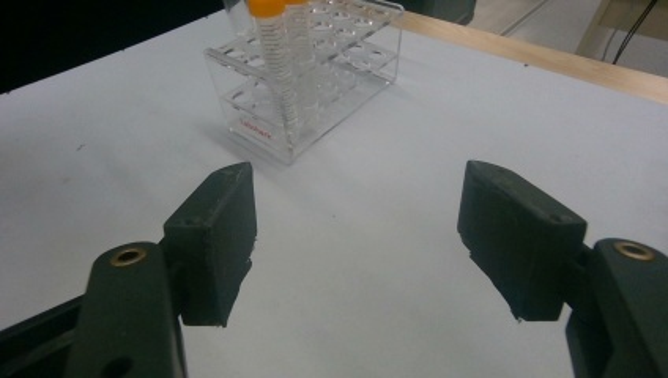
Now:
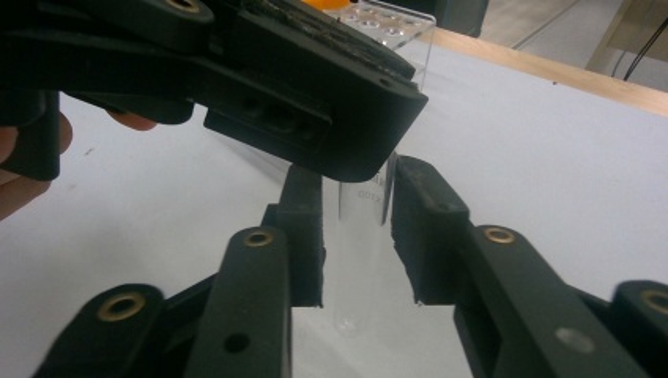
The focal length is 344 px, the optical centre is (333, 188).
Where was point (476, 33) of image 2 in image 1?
[469, 17]
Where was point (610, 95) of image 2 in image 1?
[581, 75]
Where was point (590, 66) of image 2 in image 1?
[579, 50]
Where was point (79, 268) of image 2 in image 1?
[74, 252]
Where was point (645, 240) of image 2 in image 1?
[594, 209]
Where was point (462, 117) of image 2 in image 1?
[434, 101]
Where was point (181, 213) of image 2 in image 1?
[167, 200]
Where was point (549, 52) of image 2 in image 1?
[542, 33]
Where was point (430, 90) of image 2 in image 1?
[403, 75]
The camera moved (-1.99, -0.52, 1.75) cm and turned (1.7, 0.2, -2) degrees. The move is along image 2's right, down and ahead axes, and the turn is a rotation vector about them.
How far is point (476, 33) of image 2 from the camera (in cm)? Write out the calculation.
Match in image 1: (469, 17)
Lens distortion: small
With the camera's turn undone = (469, 17) rotated by (-1.7, -0.2, 2) degrees = (471, 34)
Disparity in x = 471 - 476 = -5 px, too small to triangulate
Depth ~ 183.9 cm
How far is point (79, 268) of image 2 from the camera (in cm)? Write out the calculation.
Match in image 1: (74, 252)
Lens distortion: small
With the camera's turn undone = (74, 252) rotated by (-1.7, -0.2, 2) degrees = (68, 254)
Disparity in y = 254 - 268 = -14 px
Pixels from centre = 254 - 188 = 66 px
Depth = (focal length * move down - pixels from centre * move ahead) / disparity = (344 * (-0.52) - 66 * 1.75) / (-14) = (-178.88 - 115.5) / (-14) = -294.38 / (-14) = 21.0 cm
